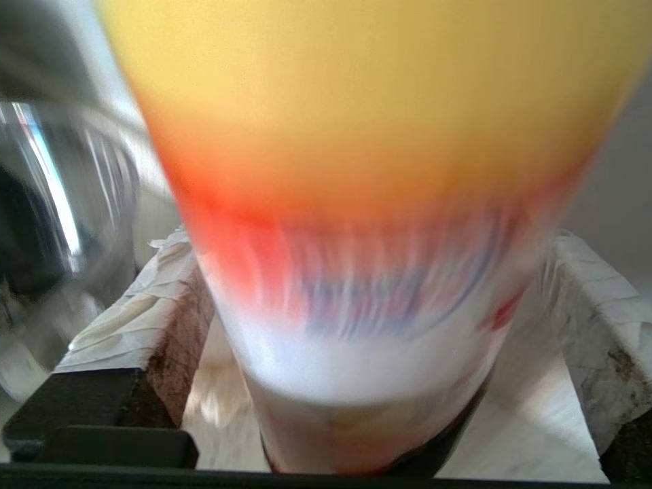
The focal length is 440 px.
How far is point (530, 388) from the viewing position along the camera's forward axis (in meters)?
0.181

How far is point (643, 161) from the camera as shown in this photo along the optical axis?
0.127 metres

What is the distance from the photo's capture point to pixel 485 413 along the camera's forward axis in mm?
174

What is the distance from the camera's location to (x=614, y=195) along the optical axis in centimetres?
13.8

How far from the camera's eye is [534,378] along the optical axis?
18.4cm

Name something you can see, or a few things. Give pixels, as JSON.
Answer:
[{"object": "yellow-topped bottle", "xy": [366, 136]}, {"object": "clear glass bowl", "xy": [53, 190]}]

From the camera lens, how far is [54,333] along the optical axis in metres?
0.165
